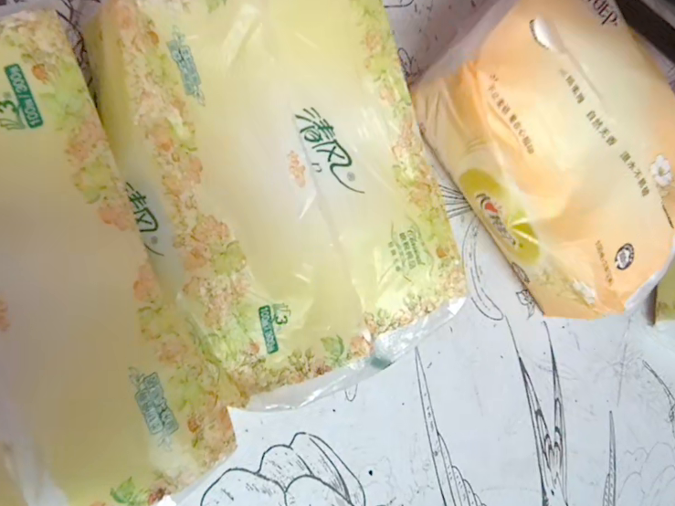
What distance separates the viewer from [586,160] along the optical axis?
0.258m

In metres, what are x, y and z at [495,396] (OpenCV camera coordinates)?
(0.069, 0.059, 0.279)

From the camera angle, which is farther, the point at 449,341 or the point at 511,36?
the point at 449,341

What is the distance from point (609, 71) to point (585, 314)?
9.7 cm

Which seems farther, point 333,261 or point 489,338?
point 489,338

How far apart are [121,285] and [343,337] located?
7.2 centimetres

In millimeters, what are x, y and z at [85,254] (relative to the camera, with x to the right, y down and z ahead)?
(-62, 0, 148)

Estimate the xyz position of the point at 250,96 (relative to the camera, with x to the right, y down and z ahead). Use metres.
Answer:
(-0.027, -0.045, 0.184)

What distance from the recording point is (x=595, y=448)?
1.020ft

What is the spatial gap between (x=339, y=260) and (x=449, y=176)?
0.321ft

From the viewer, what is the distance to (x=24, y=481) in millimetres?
138

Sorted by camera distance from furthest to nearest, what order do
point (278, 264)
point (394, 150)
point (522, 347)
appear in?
point (522, 347), point (394, 150), point (278, 264)

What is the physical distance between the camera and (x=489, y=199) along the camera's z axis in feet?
0.814

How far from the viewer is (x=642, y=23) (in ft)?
0.856

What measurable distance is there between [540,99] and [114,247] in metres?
0.174

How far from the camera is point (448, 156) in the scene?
247mm

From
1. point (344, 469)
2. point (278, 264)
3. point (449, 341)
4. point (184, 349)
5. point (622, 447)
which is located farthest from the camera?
point (622, 447)

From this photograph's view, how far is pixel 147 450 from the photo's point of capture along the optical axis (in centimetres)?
15.3

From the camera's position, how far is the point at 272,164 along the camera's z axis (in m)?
0.187

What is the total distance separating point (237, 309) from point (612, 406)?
227 mm

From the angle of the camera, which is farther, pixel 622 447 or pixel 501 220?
pixel 622 447

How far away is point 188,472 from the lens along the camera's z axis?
0.523 ft
